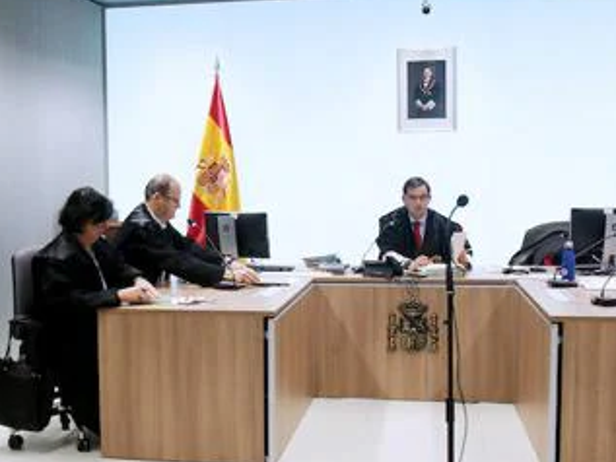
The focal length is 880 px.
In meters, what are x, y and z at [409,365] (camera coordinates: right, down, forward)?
(0.55, 0.75, 4.93)

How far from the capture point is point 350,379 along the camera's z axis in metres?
4.97

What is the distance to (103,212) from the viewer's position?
12.3 ft

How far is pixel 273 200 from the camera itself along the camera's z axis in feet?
22.9

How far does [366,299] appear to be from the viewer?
4.93 m

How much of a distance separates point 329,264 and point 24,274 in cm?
213

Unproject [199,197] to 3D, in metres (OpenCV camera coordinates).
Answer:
(-0.83, -0.26, 6.64)

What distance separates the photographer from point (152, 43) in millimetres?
7028

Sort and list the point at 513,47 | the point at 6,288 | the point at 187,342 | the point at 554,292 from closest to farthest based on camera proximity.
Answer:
the point at 187,342
the point at 554,292
the point at 6,288
the point at 513,47

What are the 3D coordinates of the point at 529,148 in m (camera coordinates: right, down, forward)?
(1.62, -0.61, 6.71)

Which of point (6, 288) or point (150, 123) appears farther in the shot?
point (150, 123)

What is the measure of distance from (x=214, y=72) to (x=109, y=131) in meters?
0.98

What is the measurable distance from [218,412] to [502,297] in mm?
1945

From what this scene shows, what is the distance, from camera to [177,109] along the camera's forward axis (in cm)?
701

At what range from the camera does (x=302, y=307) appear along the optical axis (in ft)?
14.6

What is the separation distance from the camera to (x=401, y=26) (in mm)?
6797

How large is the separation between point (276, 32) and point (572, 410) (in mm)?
4273

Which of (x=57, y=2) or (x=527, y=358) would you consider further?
(x=57, y=2)

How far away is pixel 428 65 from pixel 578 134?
1.19 meters

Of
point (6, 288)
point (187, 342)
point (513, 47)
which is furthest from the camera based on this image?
point (513, 47)

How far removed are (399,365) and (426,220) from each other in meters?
1.00

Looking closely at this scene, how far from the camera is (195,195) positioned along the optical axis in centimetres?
666

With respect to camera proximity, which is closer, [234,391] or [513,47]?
[234,391]
